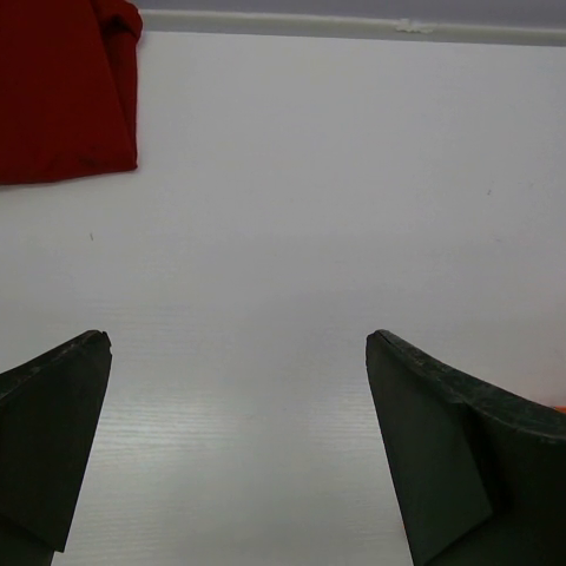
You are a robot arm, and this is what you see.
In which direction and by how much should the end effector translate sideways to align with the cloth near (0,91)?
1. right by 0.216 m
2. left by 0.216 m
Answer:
2
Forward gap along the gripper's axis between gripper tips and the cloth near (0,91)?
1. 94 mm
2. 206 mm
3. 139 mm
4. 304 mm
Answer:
4
